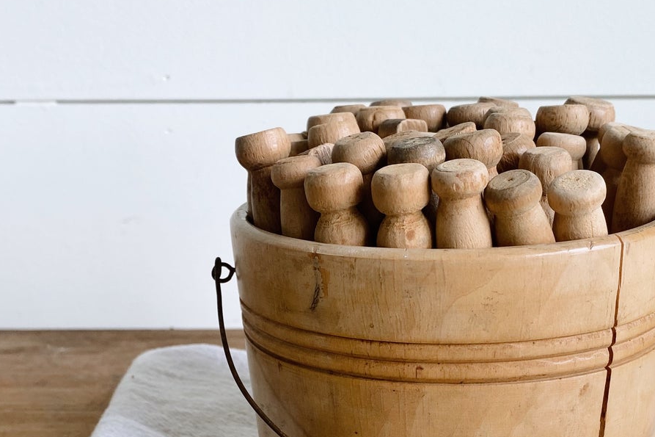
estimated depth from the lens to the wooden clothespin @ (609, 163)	598 millimetres.
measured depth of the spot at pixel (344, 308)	542 millimetres.
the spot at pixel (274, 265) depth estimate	558 millimetres.
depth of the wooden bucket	544 millimetres.
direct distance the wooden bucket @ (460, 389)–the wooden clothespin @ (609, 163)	133 millimetres.
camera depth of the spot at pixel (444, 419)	551 millimetres.
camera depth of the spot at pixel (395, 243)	537 millimetres.
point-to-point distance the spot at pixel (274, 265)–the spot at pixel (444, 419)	93 millimetres.
